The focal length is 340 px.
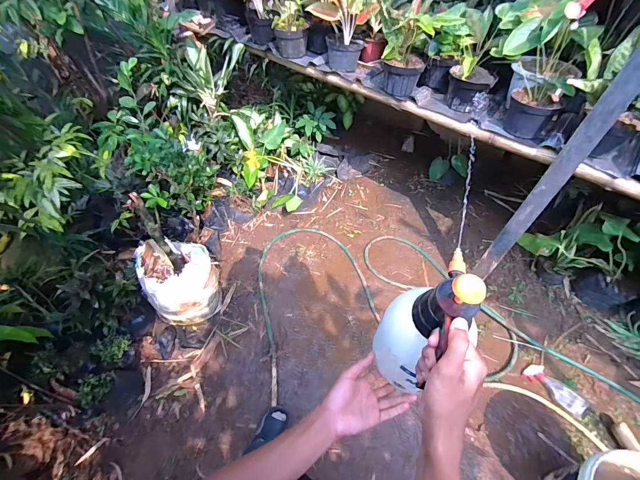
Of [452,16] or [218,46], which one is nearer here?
[452,16]

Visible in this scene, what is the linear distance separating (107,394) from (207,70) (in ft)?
5.77

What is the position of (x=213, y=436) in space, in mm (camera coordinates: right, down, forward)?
(-457, 841, 1431)

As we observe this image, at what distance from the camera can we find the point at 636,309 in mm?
1682

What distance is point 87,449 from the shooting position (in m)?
1.38

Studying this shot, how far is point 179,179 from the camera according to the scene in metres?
1.61

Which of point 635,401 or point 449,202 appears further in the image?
point 449,202

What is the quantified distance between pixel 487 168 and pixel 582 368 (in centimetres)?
139.4

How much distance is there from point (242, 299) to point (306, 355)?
1.514ft

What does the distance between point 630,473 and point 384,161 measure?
207.7cm

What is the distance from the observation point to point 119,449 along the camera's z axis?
54.60 inches

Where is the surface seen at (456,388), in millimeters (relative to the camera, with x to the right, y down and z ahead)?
(138, 150, 346)

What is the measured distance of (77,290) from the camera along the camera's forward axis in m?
1.39

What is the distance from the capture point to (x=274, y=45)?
177.7 centimetres

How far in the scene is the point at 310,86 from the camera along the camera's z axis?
2458 millimetres

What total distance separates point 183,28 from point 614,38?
2194mm

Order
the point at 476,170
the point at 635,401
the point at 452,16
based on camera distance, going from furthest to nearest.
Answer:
the point at 476,170 → the point at 635,401 → the point at 452,16

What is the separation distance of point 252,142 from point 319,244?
74.9 centimetres

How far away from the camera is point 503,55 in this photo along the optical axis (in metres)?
1.17

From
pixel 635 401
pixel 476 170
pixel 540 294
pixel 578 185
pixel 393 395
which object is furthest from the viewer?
pixel 476 170

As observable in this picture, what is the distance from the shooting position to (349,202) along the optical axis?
2.30 m

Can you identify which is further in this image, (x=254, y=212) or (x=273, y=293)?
(x=254, y=212)

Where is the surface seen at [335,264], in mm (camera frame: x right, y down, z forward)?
(88, 143, 1978)
